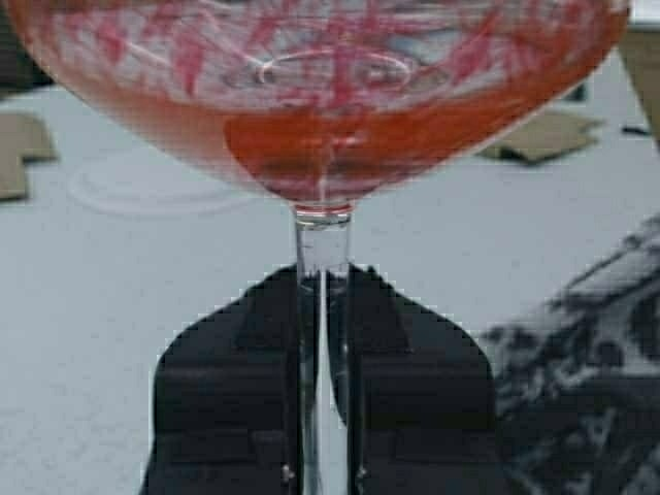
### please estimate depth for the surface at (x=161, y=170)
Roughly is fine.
69 centimetres.

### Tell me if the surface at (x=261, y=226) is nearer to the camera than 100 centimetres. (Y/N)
Y.

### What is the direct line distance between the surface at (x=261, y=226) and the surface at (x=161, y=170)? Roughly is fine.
17 centimetres.

